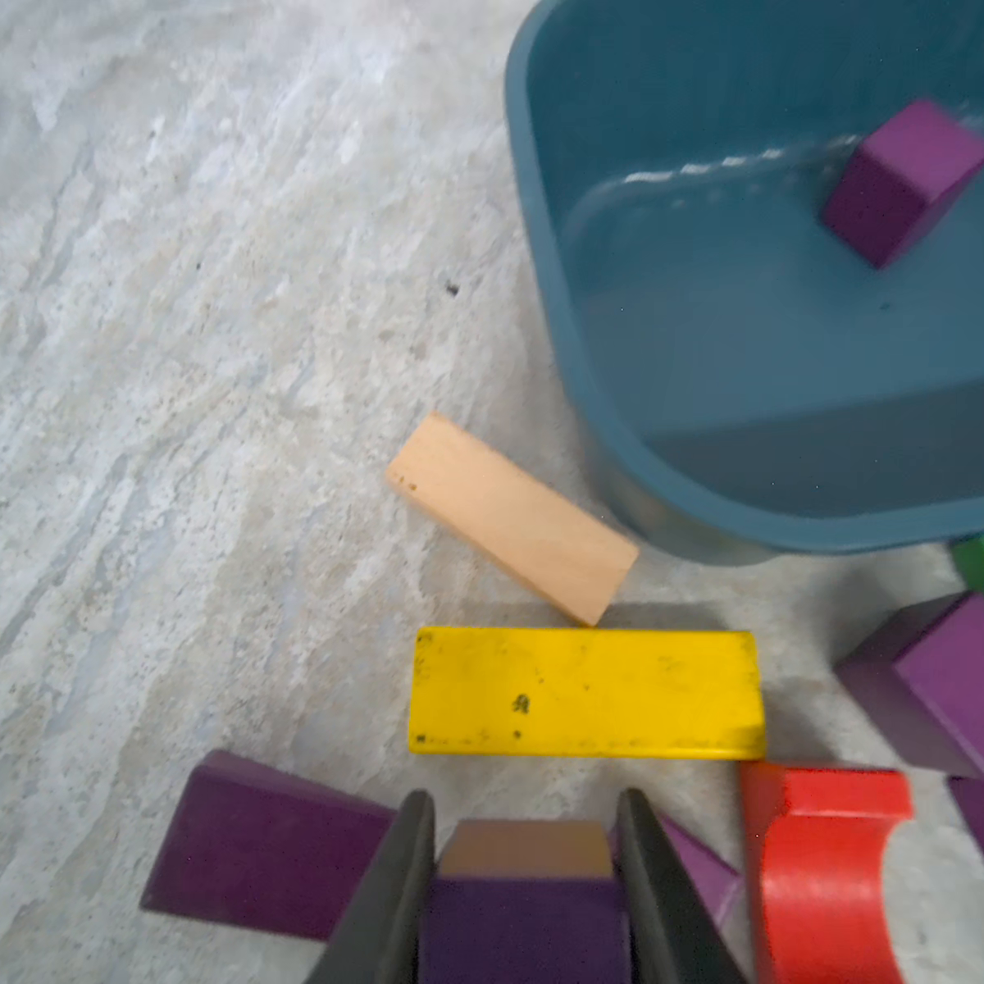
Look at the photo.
The camera sees the yellow block seen at (589, 692) at a depth of 14.0 centimetres.
The range from the camera to the tan block seen at (512, 515) is 15.5 centimetres.
Judging from the image, the yellow block seen at (589, 692) is about 8.8 centimetres long.
